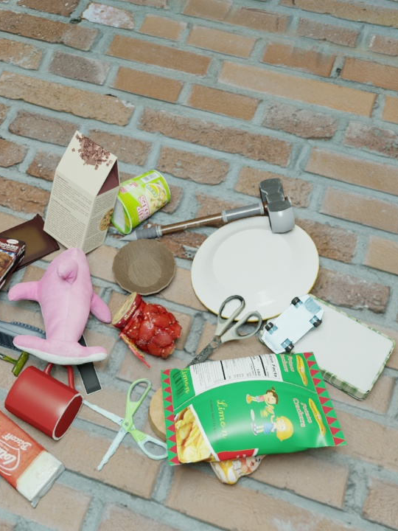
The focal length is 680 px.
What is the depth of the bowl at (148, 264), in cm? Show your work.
Edge pixels: (112, 267), (176, 267)
Actual size ≈ 11.8 cm
Size in the image = 176 - 112 = 64 px
Depth = focal length × actual size / size in the image = 680 × 11.8 / 64 = 125.4 cm
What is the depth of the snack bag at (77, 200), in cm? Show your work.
Edge pixels: (96, 143), (69, 248)
Actual size ≈ 19.6 cm
Size in the image = √((96 - 69)² + (248 - 143)²) = 108 px
Depth = focal length × actual size / size in the image = 680 × 19.6 / 108 = 123.4 cm
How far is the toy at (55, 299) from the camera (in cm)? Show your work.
Edge pixels: (69, 248), (69, 365)
Actual size ≈ 19.9 cm
Size in the image = 365 - 248 = 117 px
Depth = focal length × actual size / size in the image = 680 × 19.9 / 117 = 115.7 cm
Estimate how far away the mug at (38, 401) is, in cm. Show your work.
Edge pixels: (68, 365), (31, 425)
Actual size ≈ 11.6 cm
Size in the image = √((68 - 31)² + (425 - 365)²) = 70 px
Depth = focal length × actual size / size in the image = 680 × 11.6 / 70 = 112.7 cm
